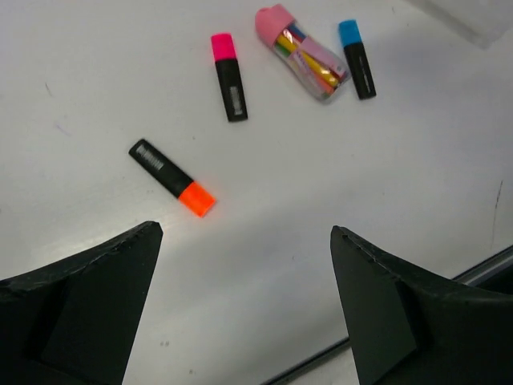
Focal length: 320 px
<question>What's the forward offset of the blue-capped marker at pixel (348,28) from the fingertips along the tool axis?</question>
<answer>Around 0.345 meters forward.</answer>
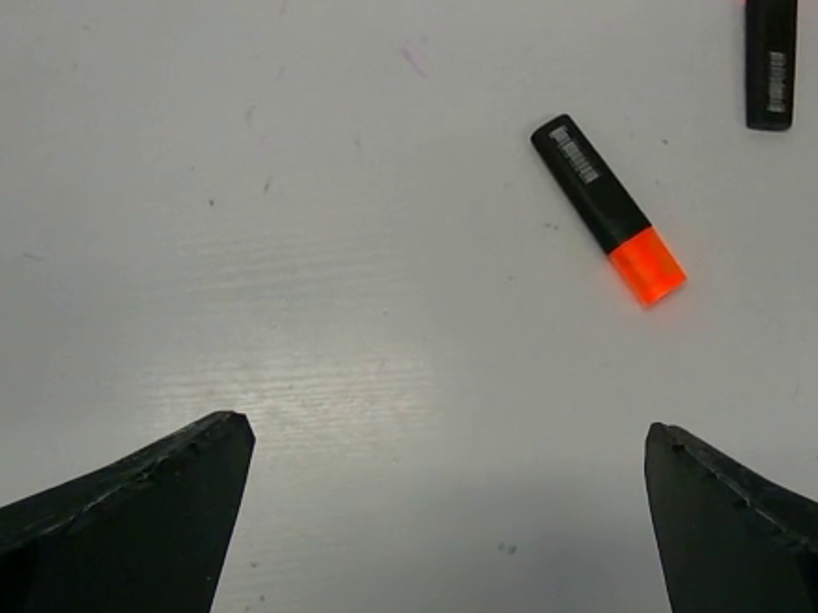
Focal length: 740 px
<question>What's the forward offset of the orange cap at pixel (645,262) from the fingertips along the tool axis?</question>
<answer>Around 0.179 meters forward.</answer>
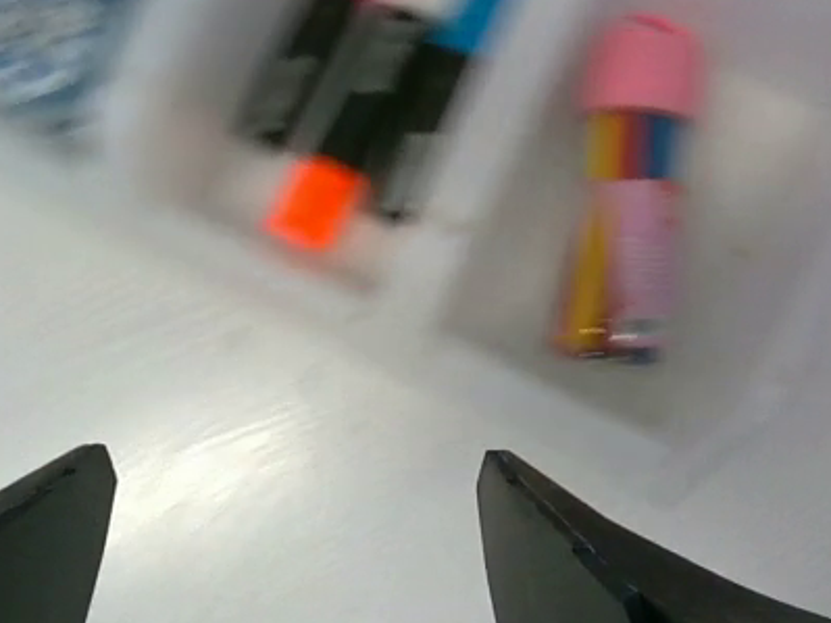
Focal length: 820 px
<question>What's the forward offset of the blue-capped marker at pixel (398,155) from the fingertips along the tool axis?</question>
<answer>Around 0.200 meters forward.</answer>
